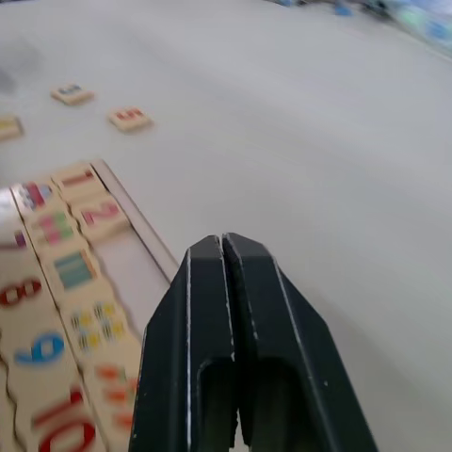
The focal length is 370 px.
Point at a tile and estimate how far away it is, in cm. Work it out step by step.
Pixel: (102, 218)
Edges: (81, 226), (120, 206)
Apparent size = √((120 - 81)² + (226 - 206)²) = 44 px
Actual size ≈ 2.7 cm
Depth = focal length × actual size / apparent size = 370 × 2.7 / 44 = 22.7 cm
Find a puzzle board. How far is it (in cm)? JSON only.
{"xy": [37, 278], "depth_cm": 19.1}
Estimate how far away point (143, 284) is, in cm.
19.1
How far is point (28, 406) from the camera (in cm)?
14.6
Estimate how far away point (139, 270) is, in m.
0.20
